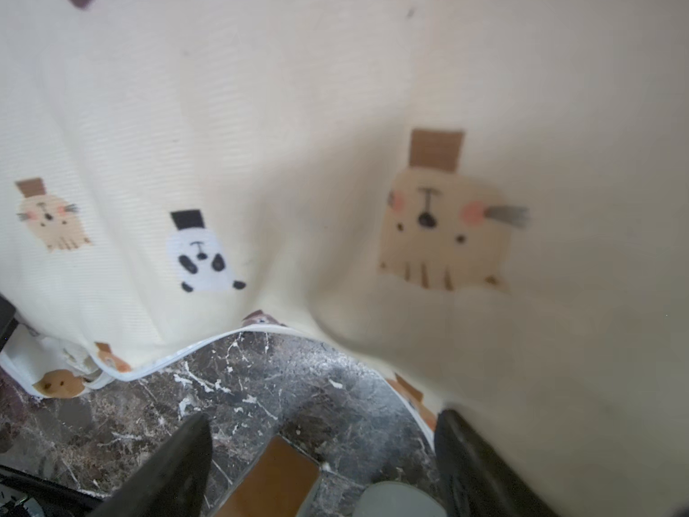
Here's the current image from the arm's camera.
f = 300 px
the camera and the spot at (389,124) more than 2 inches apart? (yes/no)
yes
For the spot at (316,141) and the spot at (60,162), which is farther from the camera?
the spot at (60,162)
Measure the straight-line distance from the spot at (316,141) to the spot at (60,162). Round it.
4 inches
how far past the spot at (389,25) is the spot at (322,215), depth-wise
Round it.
1 inch
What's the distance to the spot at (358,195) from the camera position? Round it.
3 inches
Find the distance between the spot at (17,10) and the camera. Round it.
3 inches
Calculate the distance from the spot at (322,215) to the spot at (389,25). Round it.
2 inches
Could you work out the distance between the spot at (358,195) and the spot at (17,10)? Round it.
5 inches
